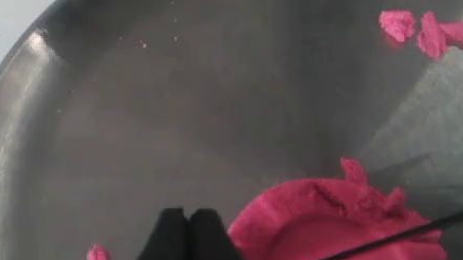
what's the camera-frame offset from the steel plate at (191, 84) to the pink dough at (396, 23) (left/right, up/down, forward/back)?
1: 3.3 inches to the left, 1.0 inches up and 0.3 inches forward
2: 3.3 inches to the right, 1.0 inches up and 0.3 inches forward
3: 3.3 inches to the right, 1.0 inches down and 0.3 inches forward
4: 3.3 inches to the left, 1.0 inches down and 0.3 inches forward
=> 2
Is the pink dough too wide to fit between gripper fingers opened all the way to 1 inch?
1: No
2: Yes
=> 1
